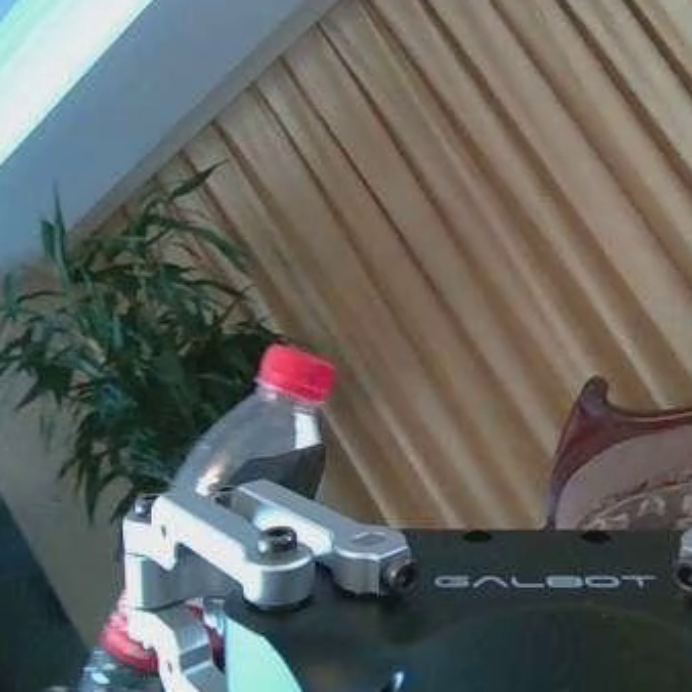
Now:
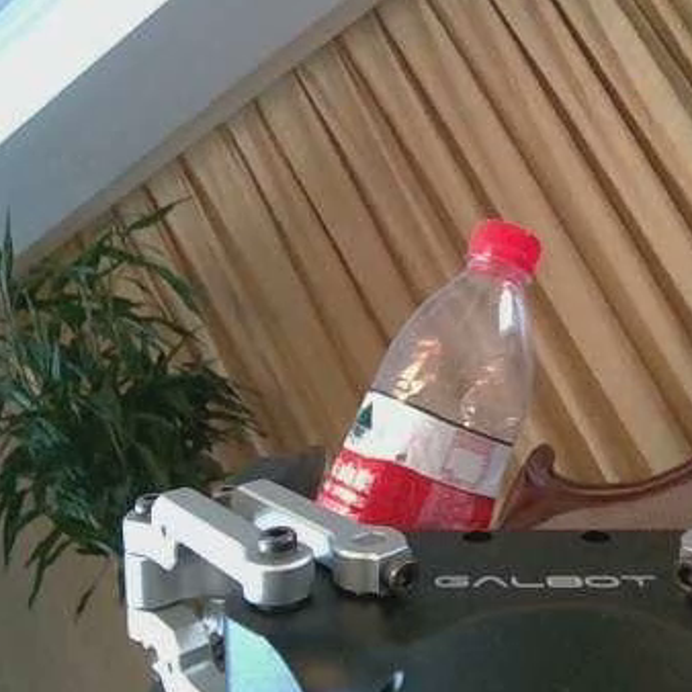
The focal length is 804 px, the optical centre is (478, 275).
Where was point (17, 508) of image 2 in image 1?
[95, 471]
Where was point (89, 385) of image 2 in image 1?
[149, 350]
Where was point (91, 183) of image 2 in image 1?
[130, 153]
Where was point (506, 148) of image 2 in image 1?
[537, 83]
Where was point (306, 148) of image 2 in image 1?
[336, 101]
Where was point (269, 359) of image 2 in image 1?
[319, 312]
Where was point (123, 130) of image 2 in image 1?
[157, 98]
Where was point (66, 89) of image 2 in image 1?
[98, 61]
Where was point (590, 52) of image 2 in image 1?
out of view
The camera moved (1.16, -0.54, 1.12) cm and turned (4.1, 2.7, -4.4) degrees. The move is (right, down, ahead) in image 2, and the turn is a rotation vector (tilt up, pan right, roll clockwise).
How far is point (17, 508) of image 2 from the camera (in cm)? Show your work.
Match in image 1: (95, 471)
Lens distortion: small
Corrected for the turn = (95, 471) rotated by (-4.1, -2.7, 4.4) degrees = (22, 506)
Shift in x = 22 - 17 = 5 px, too small to triangulate
Estimated depth ≈ 204.5 cm
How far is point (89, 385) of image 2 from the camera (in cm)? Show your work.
Match in image 1: (149, 350)
Lens distortion: small
Corrected for the turn = (149, 350) rotated by (-4.1, -2.7, 4.4) degrees = (94, 383)
Shift in x = 94 - 89 = 5 px, too small to triangulate
Estimated depth ≈ 206.9 cm
